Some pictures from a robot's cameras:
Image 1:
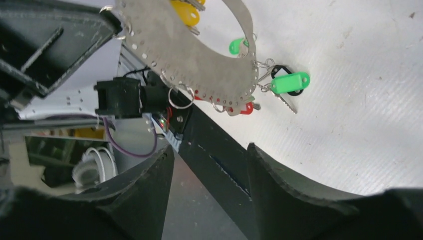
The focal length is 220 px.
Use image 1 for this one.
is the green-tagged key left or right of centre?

right

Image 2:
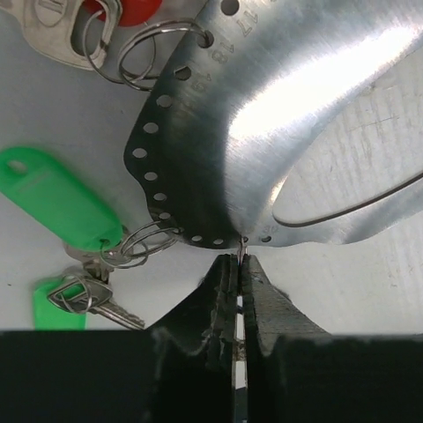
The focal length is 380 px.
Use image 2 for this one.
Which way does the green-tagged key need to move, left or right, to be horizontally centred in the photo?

right

